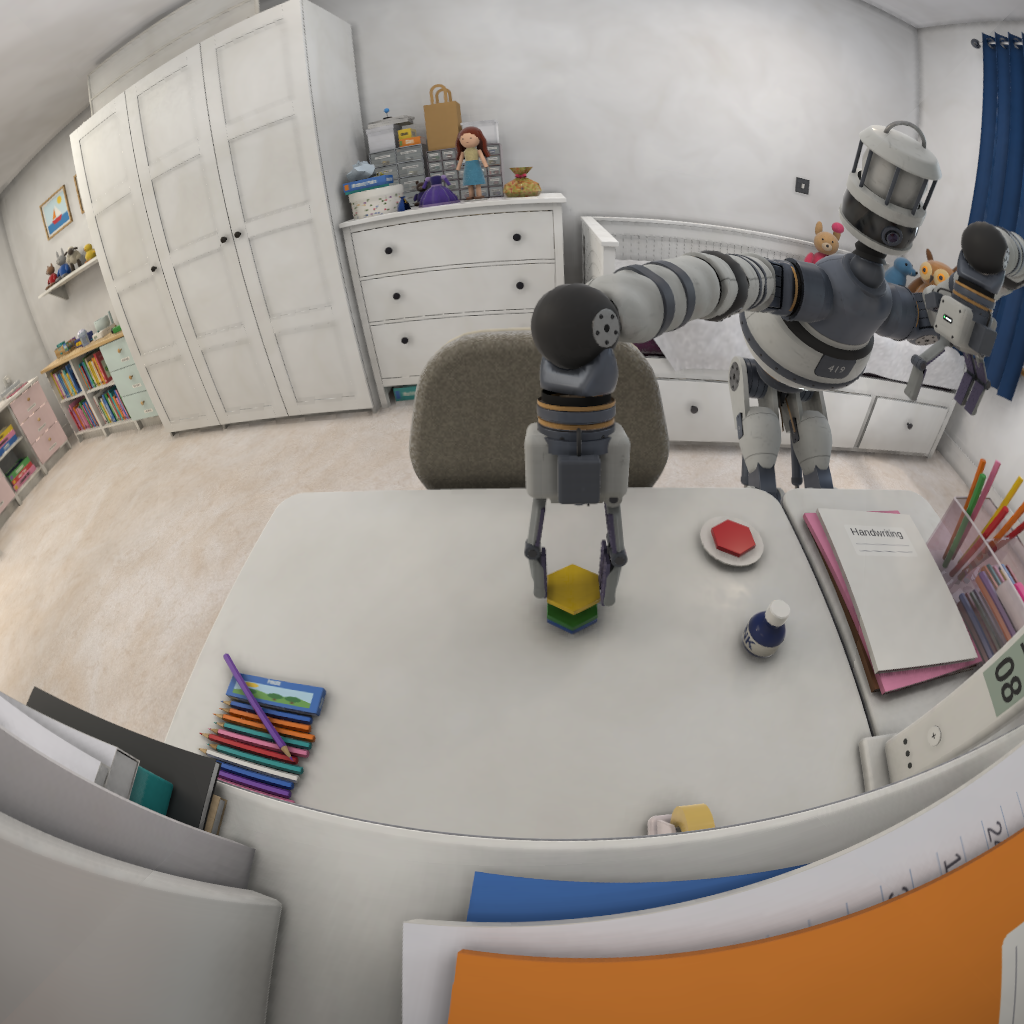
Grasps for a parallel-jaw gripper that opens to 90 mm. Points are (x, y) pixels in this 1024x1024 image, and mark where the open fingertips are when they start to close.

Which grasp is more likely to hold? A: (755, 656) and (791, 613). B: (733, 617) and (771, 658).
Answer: A

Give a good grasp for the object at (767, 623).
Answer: [[733, 617], [801, 643]]

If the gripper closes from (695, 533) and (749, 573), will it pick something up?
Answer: Yes

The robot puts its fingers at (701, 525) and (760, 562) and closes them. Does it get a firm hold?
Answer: Yes

